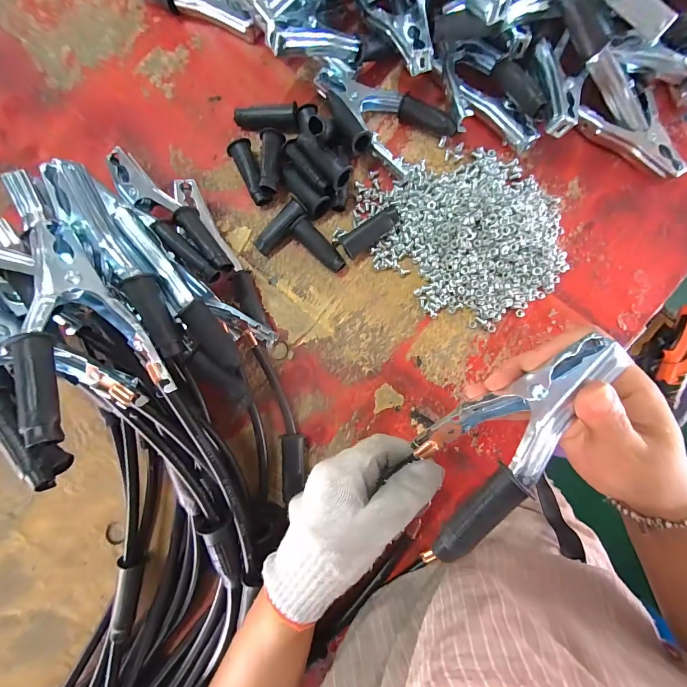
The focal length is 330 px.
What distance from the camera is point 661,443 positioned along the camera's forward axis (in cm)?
17.8

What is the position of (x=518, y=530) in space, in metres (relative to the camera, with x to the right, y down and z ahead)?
(0.179, 0.192, 0.340)

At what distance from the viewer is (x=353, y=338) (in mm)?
329

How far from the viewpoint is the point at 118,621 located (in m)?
0.276

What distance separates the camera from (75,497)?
31.9 cm

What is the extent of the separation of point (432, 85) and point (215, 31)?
241 mm

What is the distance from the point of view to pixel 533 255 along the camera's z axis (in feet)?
1.052

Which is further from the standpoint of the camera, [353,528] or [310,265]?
[310,265]

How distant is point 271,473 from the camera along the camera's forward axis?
1.038 ft

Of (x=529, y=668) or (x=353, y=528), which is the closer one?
(x=529, y=668)

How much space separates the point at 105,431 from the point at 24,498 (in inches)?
3.94

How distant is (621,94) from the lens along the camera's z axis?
1.044ft

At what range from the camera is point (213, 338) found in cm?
25.0

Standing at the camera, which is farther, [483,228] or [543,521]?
[543,521]

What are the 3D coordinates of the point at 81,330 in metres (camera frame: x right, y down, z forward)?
(-0.200, -0.010, 0.252)

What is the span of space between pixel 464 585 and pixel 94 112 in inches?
21.08

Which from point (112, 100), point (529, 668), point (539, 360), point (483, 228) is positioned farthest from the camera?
point (112, 100)

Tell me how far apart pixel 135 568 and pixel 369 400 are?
24.8 cm

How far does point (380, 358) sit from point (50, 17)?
51.0cm

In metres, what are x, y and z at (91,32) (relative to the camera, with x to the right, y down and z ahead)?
(-0.272, -0.335, 0.357)

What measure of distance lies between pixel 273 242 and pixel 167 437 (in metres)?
0.198

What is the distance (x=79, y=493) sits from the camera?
0.320 meters

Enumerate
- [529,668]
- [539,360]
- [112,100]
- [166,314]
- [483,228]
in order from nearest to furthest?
[529,668] → [539,360] → [166,314] → [483,228] → [112,100]
